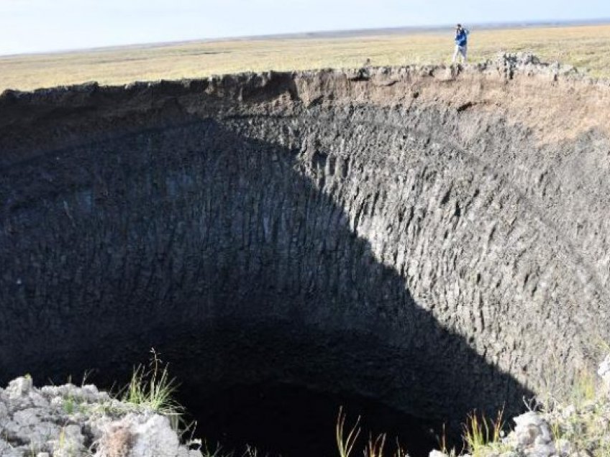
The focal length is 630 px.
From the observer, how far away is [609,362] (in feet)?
20.9

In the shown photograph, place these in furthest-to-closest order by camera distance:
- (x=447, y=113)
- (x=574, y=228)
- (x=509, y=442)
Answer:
(x=447, y=113)
(x=574, y=228)
(x=509, y=442)

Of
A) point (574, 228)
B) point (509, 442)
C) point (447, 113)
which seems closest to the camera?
point (509, 442)

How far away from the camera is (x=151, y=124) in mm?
15125

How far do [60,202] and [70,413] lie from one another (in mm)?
8678

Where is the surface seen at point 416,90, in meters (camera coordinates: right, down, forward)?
(2.55, -3.16, 14.38)

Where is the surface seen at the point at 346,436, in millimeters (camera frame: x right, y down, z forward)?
(857, 4314, 13000)

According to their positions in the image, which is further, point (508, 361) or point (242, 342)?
point (242, 342)

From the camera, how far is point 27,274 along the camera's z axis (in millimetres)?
13570

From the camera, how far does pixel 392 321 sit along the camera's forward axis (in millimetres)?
13859

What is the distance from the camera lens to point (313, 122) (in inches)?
603

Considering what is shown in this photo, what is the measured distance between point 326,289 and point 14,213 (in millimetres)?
7159

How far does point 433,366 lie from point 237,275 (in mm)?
5068

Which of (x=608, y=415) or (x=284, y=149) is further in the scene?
(x=284, y=149)

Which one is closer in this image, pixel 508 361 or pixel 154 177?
pixel 508 361

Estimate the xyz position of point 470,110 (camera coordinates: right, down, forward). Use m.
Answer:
(3.56, -2.55, 13.54)

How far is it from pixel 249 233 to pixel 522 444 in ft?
34.2

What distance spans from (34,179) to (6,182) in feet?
1.88

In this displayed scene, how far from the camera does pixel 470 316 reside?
1241 cm

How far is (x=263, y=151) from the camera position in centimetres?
1530

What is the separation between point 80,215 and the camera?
46.6 ft

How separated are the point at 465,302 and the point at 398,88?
5309mm

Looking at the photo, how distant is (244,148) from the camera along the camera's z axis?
15336 millimetres
